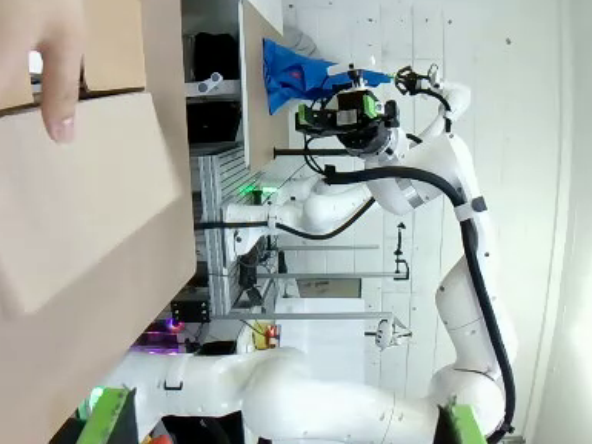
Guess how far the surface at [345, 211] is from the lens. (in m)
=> Around 2.043 m.
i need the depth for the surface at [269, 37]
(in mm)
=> It's roughly 2224 mm from the lens.
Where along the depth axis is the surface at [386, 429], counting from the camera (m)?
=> 0.846 m, roughly.
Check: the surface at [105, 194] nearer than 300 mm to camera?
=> no
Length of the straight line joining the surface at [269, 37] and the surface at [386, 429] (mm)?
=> I'd say 1776 mm.
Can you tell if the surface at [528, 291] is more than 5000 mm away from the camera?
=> no
